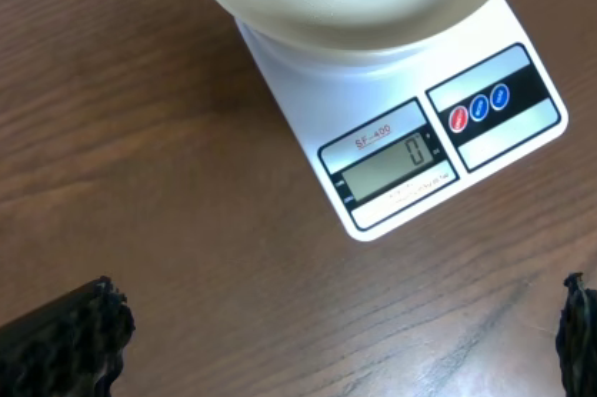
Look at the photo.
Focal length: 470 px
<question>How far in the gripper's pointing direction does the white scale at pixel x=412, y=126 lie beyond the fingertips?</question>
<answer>Approx. 0.181 metres.</answer>
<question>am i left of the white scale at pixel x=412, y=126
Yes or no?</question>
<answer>Yes</answer>
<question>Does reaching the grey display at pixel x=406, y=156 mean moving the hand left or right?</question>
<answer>Easy: right.</answer>
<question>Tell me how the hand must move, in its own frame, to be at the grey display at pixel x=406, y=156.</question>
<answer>Move 0.034 metres right, 0.051 metres down and 0.173 metres forward.</answer>
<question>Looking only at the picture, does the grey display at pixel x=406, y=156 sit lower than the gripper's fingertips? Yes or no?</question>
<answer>No.</answer>
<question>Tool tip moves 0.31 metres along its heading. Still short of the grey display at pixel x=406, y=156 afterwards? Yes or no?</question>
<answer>No</answer>
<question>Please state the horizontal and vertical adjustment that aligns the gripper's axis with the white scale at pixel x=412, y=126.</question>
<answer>The sideways and vertical offset from the gripper's axis to the white scale at pixel x=412, y=126 is 0.038 metres right and 0.036 metres down.</answer>
